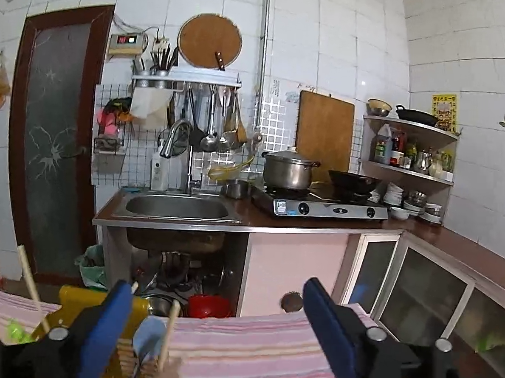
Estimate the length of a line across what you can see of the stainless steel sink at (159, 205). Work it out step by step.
Actual span: about 52.7 cm
Edges: (119, 204), (233, 208)
Apparent span = sqrt((233 - 119)^2 + (208 - 204)^2) = 114 px
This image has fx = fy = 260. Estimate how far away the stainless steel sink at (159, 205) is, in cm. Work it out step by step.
Depth = focal length * actual span / apparent span = 260 * 52.7 / 114 = 120.2 cm
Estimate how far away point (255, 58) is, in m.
1.360
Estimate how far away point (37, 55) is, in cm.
114.4
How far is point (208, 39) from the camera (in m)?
1.274
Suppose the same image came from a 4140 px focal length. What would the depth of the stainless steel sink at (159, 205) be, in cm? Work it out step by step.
Depth = focal length * actual span / apparent span = 4140 * 52.7 / 114 = 1913.8 cm
